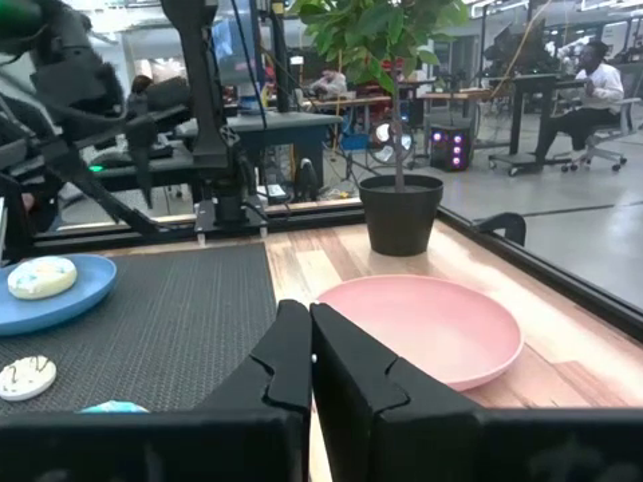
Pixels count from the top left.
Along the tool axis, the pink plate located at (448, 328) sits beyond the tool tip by 276 mm.
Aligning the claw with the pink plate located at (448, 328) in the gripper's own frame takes 168 mm to the right and 172 mm down.
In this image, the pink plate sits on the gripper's right.
